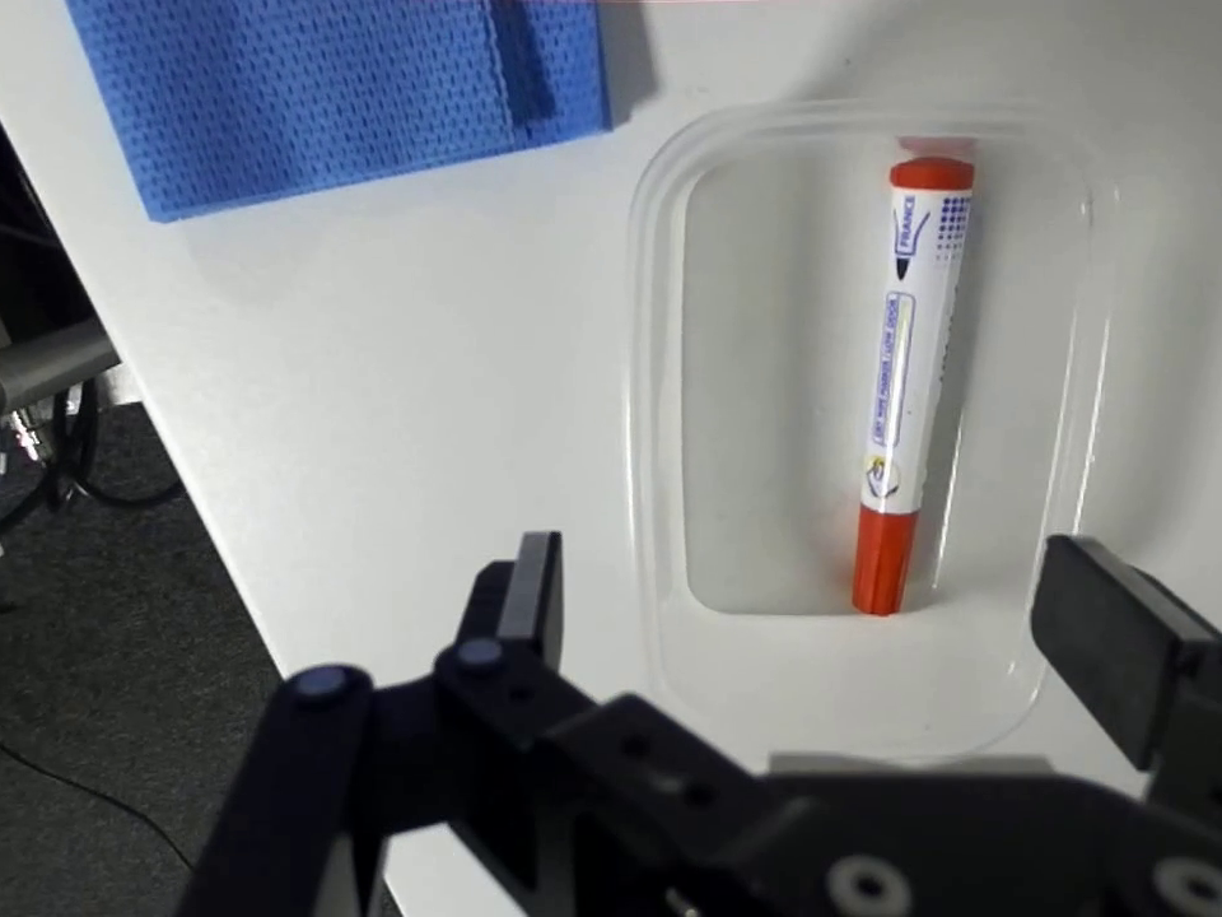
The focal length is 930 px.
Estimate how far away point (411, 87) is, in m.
0.24
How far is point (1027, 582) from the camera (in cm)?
30.7
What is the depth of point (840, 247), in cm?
26.7
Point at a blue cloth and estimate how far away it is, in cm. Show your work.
Position in the image: (276, 97)
Opposite edges: (108, 110), (606, 110)
Size in pixels = 606 - 108 = 498 px
Physical size ~ 12.9 cm
Depth = focal length * physical size / size in pixels = 930 * 12.9 / 498 = 24.1 cm
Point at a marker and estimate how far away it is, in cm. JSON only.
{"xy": [933, 180], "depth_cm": 24.8}
